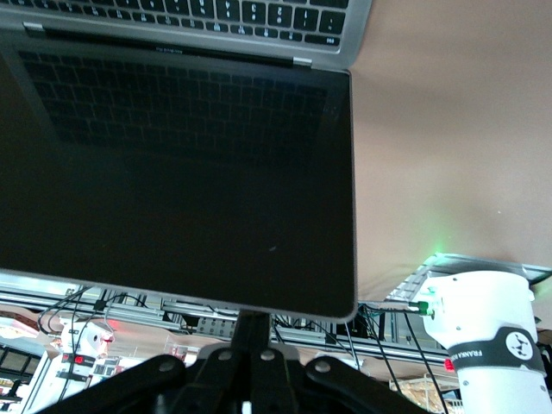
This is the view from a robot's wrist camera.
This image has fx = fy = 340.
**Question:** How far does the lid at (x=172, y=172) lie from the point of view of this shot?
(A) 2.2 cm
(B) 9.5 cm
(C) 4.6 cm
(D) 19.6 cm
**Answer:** D

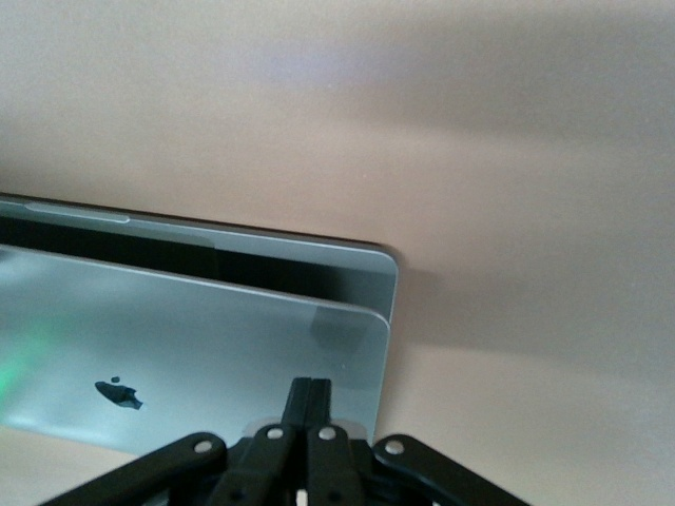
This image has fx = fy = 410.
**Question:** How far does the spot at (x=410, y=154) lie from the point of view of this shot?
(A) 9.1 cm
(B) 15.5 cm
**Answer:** B

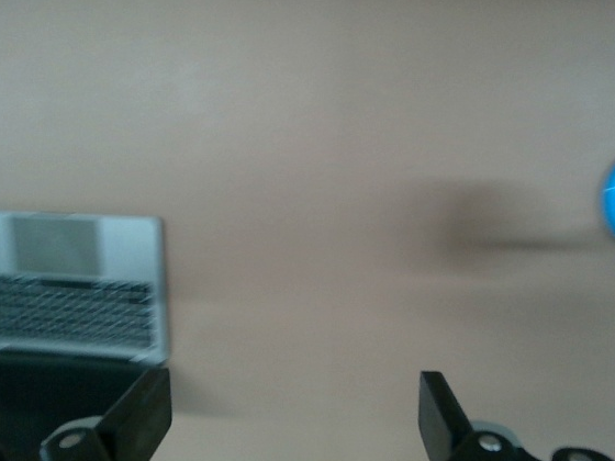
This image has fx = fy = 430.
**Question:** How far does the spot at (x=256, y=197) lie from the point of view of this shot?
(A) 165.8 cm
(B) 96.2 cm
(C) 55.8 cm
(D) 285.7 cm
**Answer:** C

